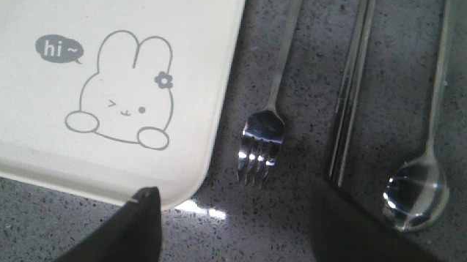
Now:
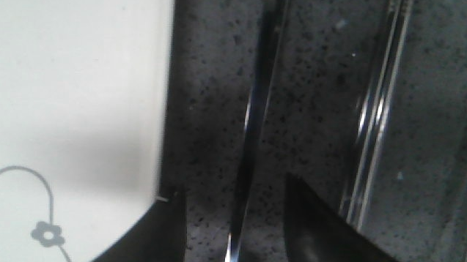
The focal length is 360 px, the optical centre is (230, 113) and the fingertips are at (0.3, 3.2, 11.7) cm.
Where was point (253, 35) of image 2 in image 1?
out of view
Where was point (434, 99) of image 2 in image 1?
[399, 24]
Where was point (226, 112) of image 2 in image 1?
[275, 20]
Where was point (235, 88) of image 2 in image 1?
[282, 8]
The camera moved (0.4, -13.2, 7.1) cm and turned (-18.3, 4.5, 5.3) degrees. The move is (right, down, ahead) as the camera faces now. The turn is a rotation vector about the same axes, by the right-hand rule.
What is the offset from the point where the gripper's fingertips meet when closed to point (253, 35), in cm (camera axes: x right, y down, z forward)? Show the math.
Match in image 1: out of view, so can't triangulate
Depth ≈ 12.7 cm
Right of the camera = (x - centre x) × depth / focal length = (253 - 230) × 12.7 / 360 = 0.8 cm
Down from the camera = (y - centre y) × depth / focal length = (35 - 113) × 12.7 / 360 = -2.8 cm
Offset = (right, down, depth) - fingertips = (0.8, -2.8, 12.7) - (0.3, 3.2, 11.7) = (0.5, -6.0, 1.0) cm
Would closing now pinch that exact spot? no
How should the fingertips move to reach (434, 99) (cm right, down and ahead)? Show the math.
Match in image 1: (399, 24)
Lens distortion: small
With the camera's turn undone = (399, 24) rotated by (18.3, -4.5, -5.3) degrees = (372, -124)
Parallax in y = -124 - 99 = -223 px
Pixels from centre = -124 - 113 = -237 px
Depth = (focal length × move down - pixels from centre × move ahead) / parallax = (360 × (-13.2) - (-237) × 7.1) / (-223) = (-4752 - (-1682.7)) / (-223) = -3069.3 / (-223) = 13.8 cm
Right of the camera = (x - centre x) × depth / focal length = (434 - 230) × 13.8 / 360 = 7.8 cm
Down from the camera = (y - centre y) × depth / focal length = (99 - 113) × 13.8 / 360 = -0.5 cm
Offset = (right, down, depth) - fingertips = (7.8, -0.5, 13.8) - (0.3, 3.2, 11.7) = (7.5, -3.7, 2.1) cm
Would closing now pinch that exact spot? no
